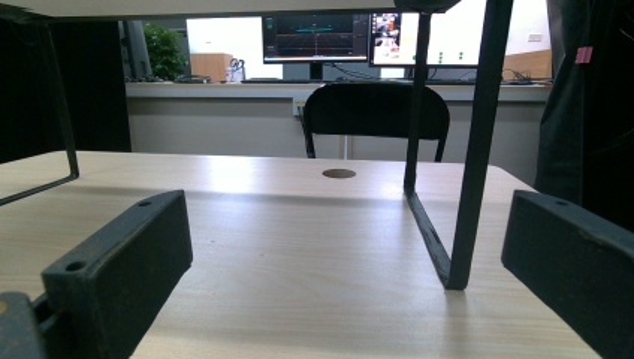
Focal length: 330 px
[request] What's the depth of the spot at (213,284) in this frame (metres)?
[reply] approx. 0.229 m
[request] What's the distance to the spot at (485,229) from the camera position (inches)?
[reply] approx. 12.8 in
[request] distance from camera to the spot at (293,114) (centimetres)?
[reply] approx. 160.3 cm
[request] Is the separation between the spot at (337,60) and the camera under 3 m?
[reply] yes
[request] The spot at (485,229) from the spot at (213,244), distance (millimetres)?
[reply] approx. 263 mm
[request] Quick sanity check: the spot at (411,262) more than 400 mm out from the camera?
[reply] no
